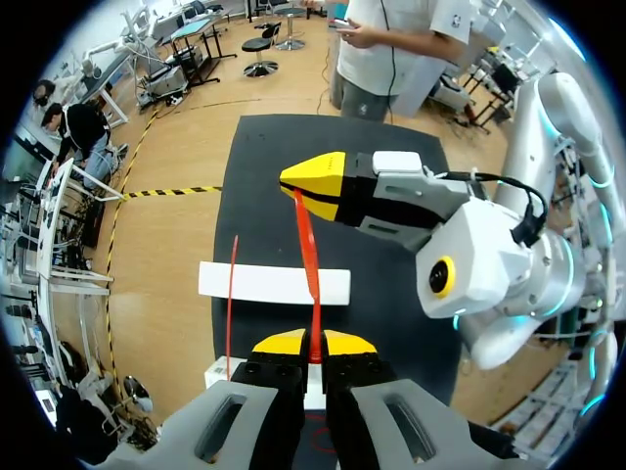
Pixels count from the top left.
1. Depth reading at pixel x=424, y=380? Answer in cm.
Roughly 42.8 cm.
2. What distance separates pixel x=424, y=380 from pixel x=302, y=301? Answer in cm.
Roughly 44.1 cm.
3. Work out how far pixel x=302, y=301 is from the camera's viewpoint. Answer in cm.
Roughly 34.7 cm.
4. From this vantage point, how far off is pixel x=464, y=377? Answer in cm.
Roughly 112.0 cm.
